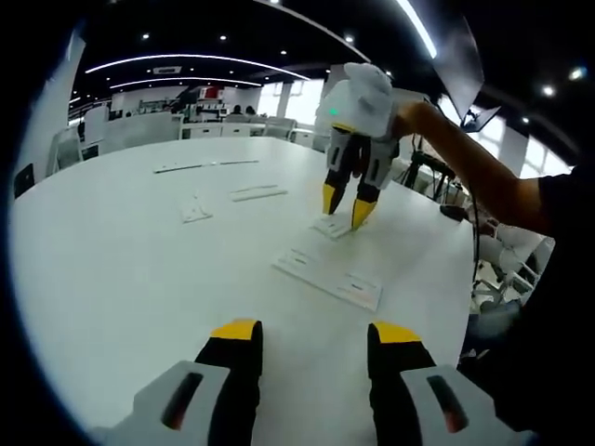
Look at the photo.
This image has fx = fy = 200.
**Tell me the distance between the camera and the long thin strip at x=186, y=167. Reply in plain English.**
Around 15.3 in.

**From where this photo was taken, how far away is the short strip at x=257, y=193? Reply in plain English.**
12.6 in, roughly.

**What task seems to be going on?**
Picking up or placing small flat pieces with hand-held grippers

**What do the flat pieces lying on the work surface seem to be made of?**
Probably white plastic

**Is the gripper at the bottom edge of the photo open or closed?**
It is open, with its two yellow-tipped fingers apart.

